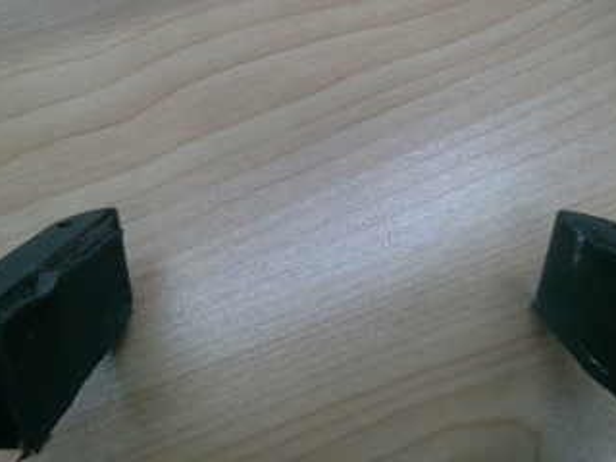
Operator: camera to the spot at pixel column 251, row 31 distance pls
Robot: 5.1 inches
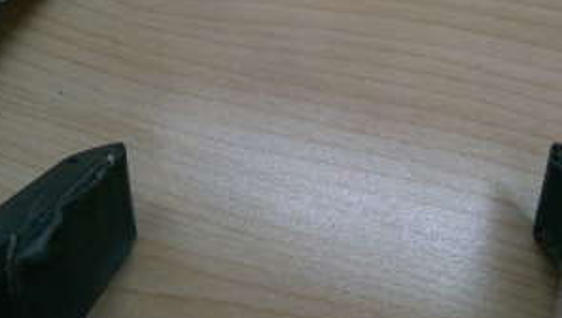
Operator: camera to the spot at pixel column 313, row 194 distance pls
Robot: 4.1 inches
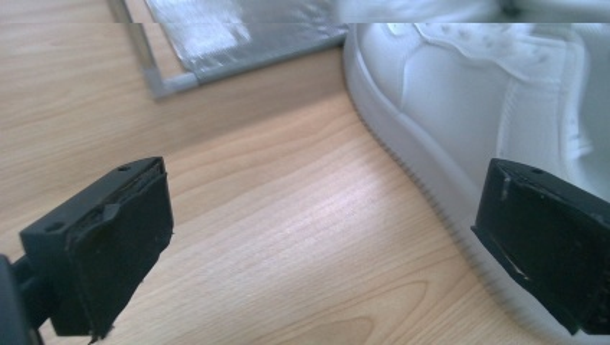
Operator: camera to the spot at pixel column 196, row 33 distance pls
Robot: 10.8 inches
